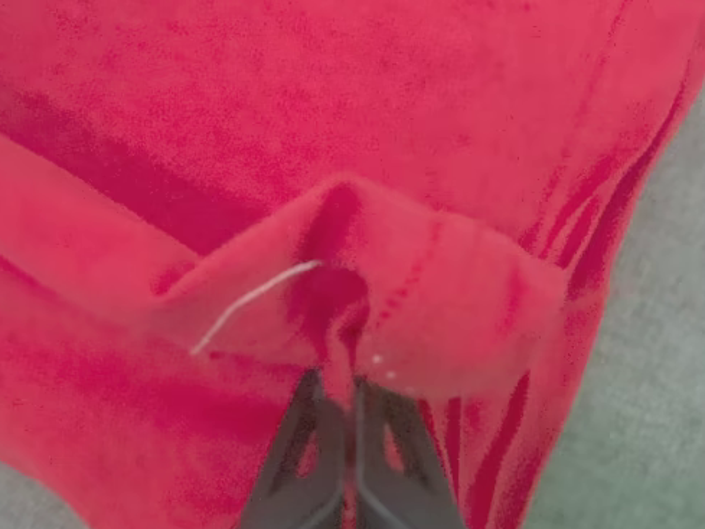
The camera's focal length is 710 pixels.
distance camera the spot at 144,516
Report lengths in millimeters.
The spot at 144,516 sits about 136 millimeters away.

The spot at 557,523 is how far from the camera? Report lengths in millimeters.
That's 138 millimeters.

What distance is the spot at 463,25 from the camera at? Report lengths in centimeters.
Somewhere near 16.1 centimeters.

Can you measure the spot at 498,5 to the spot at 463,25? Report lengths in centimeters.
It's about 0.9 centimeters.

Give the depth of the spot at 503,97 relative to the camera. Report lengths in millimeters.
Maybe 156 millimeters.

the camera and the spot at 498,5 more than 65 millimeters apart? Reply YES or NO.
YES

